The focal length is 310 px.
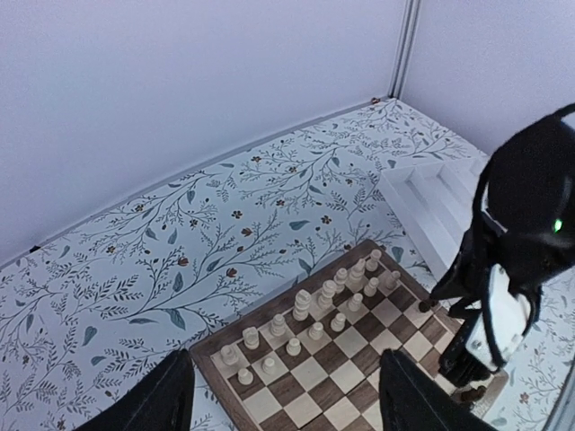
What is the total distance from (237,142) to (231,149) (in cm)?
2.0

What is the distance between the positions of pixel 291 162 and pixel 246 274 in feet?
0.830

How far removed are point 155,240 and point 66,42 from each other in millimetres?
325

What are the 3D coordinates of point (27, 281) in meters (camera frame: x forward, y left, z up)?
(0.370, 0.422, -0.115)

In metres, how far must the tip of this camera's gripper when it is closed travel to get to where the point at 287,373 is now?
0.239

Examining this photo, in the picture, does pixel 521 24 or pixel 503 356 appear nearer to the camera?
pixel 503 356

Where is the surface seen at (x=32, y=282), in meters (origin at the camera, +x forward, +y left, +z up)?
(0.371, 0.408, -0.115)

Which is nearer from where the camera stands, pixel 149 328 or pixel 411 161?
pixel 149 328

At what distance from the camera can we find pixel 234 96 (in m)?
0.545

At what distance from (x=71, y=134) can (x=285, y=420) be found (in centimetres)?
48.3

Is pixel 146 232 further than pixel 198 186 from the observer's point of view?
No

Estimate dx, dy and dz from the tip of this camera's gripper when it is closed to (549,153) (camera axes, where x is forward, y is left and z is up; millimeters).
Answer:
(24, -139, 82)

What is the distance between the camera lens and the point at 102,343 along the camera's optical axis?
326 mm

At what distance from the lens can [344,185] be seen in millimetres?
542

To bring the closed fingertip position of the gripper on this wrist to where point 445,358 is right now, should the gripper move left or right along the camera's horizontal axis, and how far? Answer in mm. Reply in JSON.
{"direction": "right", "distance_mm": 118}

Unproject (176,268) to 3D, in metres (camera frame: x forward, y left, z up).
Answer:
(0.413, 0.155, -0.080)

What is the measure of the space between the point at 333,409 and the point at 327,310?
0.119m

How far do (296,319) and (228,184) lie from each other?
0.282 meters

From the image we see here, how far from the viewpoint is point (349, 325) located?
0.340 meters

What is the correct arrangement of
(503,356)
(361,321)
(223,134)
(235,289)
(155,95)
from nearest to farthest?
1. (503,356)
2. (361,321)
3. (235,289)
4. (155,95)
5. (223,134)

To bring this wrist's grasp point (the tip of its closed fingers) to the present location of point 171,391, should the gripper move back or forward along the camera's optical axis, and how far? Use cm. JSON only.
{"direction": "back", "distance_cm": 2.0}

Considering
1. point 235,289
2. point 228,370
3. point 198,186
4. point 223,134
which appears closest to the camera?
point 228,370

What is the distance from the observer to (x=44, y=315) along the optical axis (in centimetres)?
33.8

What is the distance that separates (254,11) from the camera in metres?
0.450

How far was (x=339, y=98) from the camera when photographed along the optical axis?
0.731 m

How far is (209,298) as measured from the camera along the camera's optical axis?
385 mm

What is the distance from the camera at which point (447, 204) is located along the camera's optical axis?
519 mm
